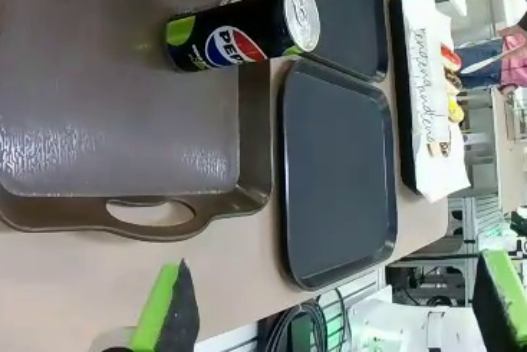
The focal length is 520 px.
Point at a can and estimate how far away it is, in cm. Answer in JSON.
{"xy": [263, 25], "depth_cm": 34.8}
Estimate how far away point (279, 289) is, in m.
0.529
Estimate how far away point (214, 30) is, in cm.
36.7
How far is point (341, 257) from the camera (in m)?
0.660
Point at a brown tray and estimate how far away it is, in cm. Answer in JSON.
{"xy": [94, 124], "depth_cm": 33.1}
